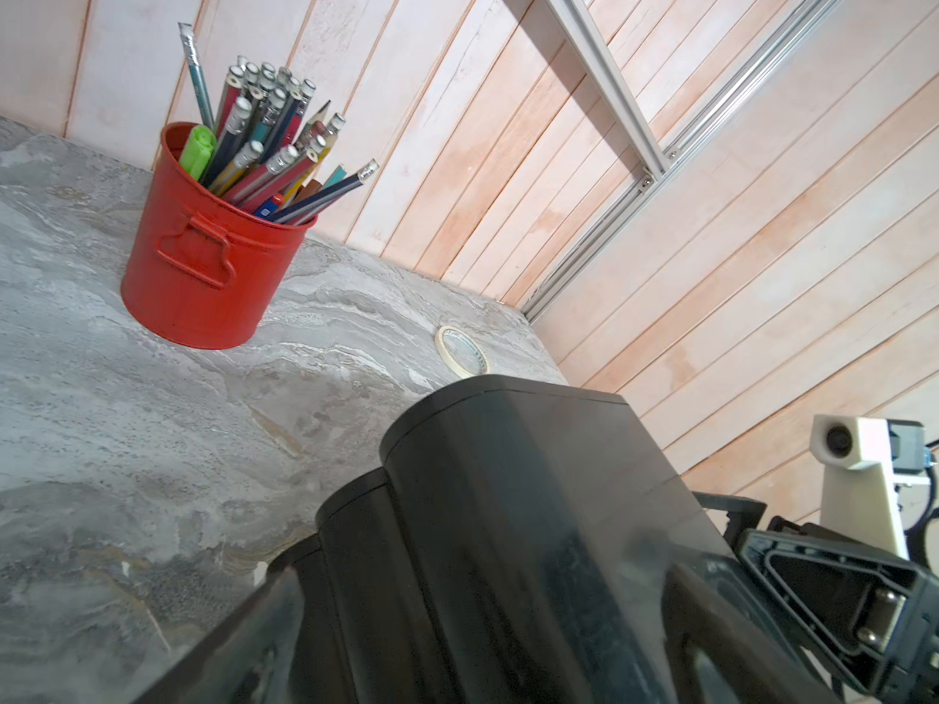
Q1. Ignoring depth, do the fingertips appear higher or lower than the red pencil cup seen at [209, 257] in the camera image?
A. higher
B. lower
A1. B

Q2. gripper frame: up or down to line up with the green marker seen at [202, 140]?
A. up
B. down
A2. A

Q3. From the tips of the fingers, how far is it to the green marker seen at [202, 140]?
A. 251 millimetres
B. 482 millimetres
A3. A

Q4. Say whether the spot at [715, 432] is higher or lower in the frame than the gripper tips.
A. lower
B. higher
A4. B

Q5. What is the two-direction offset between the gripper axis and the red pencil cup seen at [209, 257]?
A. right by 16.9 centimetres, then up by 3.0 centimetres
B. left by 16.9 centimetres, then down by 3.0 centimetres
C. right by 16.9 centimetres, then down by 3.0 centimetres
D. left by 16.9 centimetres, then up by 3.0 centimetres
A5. D

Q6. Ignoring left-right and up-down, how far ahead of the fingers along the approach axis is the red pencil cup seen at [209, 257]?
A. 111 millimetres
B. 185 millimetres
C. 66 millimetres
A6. B

